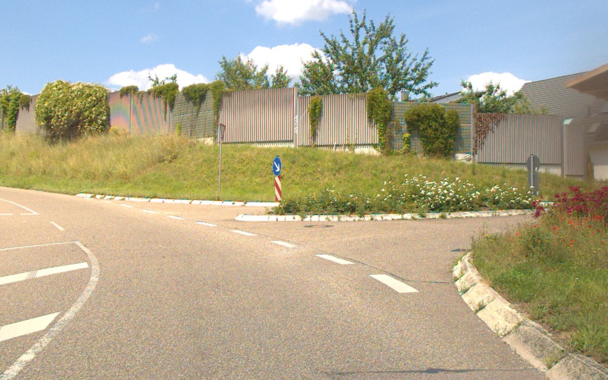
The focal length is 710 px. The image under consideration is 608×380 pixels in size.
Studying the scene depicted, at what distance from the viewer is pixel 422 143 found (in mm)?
38681

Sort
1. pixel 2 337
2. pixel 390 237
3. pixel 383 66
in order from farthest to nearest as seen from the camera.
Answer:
pixel 383 66, pixel 390 237, pixel 2 337

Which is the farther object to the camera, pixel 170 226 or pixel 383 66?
pixel 383 66

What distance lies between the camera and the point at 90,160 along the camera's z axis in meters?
44.3

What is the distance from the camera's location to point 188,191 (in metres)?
34.4

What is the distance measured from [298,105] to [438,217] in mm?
19202

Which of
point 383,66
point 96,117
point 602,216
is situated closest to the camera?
point 602,216

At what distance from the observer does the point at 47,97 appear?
53351mm

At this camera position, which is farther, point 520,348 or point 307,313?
point 307,313

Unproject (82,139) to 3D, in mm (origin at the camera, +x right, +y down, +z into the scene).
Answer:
(-15859, -3436, 50664)

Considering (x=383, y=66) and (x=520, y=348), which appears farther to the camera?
(x=383, y=66)

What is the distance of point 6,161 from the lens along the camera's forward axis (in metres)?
53.0

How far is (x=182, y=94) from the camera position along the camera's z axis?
44949 mm

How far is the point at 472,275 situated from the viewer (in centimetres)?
906

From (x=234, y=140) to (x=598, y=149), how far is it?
29.4 meters

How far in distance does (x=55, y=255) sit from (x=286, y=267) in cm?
484

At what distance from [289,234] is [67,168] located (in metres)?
32.0

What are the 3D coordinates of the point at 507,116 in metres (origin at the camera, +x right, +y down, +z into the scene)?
(11.18, -3.83, 39.21)

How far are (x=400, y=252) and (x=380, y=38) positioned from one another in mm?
31923

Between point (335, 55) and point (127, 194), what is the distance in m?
18.1

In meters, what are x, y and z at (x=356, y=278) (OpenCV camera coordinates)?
(0.73, 1.17, 10.01)

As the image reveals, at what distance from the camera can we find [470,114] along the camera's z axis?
3906 cm

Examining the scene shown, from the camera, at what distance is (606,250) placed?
31.6 ft
